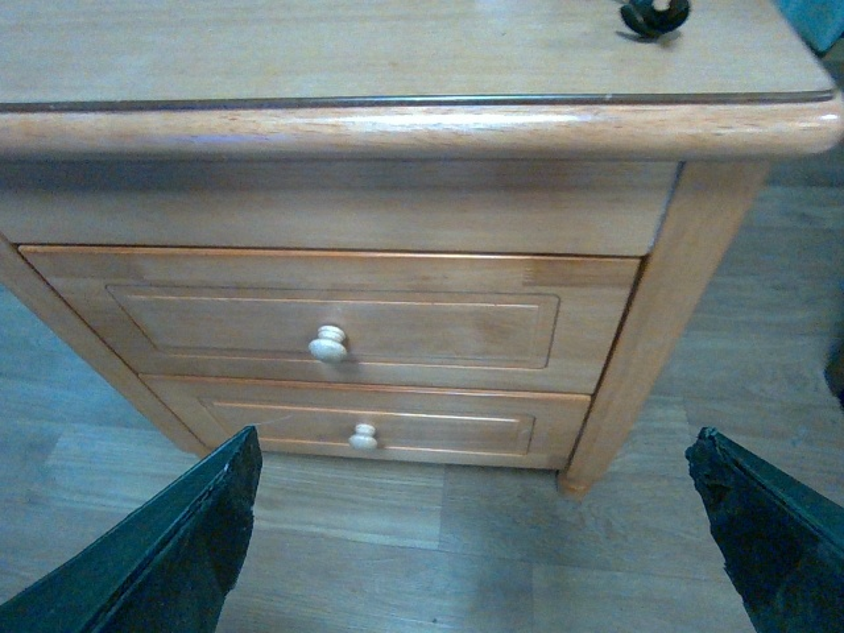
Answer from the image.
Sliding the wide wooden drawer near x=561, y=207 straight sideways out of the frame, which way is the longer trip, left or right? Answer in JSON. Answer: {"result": "left"}
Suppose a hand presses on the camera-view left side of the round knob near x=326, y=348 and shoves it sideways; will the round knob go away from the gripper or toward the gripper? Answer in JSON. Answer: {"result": "toward the gripper"}
